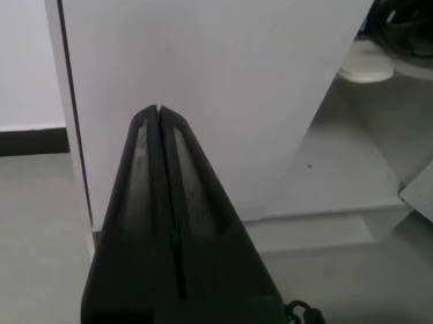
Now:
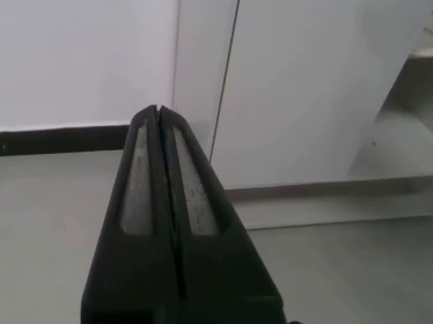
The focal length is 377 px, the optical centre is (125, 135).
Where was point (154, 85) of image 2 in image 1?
[52, 87]
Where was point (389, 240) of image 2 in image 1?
[323, 274]
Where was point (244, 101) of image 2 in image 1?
[97, 142]
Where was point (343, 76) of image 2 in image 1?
[230, 112]
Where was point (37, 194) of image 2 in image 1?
out of view
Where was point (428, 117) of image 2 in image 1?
[381, 133]
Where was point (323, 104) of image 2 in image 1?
[210, 143]
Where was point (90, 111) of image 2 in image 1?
out of view
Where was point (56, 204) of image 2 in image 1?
out of view
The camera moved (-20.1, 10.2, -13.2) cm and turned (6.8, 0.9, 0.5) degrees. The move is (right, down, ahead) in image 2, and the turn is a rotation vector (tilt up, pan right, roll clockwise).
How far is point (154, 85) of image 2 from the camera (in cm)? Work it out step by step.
Match in image 1: (52, 87)
Lens distortion: small
Corrected for the turn = (52, 87) rotated by (-6.8, -0.9, -0.5) degrees = (46, 133)
Disparity in x = 46 - 154 = -108 px
Pixels from centre = 46 - 125 = -79 px
Depth = (focal length * move right - pixels from centre * move ahead) / disparity = (377 * (-20.1) - (-79) * (-13.2)) / (-108) = (-7577.7 - 1042.8) / (-108) = -8620.5 / (-108) = 79.8 cm
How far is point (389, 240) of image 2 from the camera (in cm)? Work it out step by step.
Match in image 1: (323, 274)
Lens distortion: too large to triangulate
Estimated depth: about 75.3 cm
